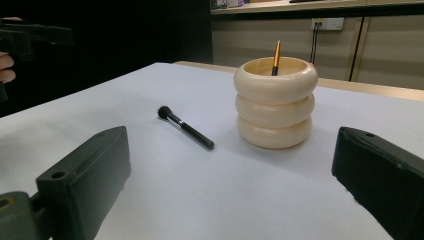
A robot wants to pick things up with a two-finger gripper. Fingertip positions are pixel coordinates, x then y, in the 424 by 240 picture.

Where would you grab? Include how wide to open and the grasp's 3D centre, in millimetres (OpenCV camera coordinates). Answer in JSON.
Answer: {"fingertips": [[175, 133], [192, 124]], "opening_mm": 32, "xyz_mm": [-44, 16, 349]}

